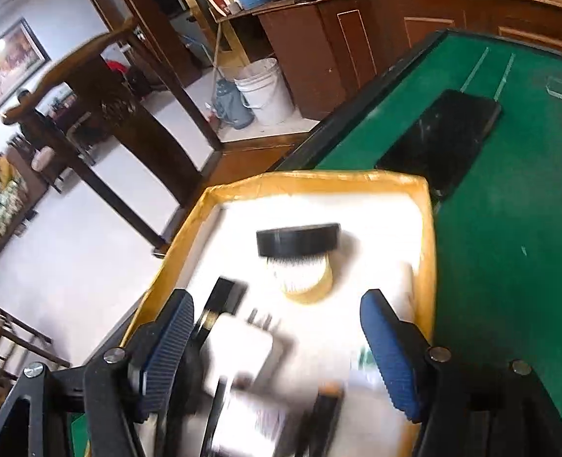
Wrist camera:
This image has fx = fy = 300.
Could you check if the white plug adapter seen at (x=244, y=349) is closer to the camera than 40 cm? yes
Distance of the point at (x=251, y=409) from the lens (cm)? roughly 12.8 cm
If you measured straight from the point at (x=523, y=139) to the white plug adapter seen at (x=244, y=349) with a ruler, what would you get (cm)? roughly 30.5 cm
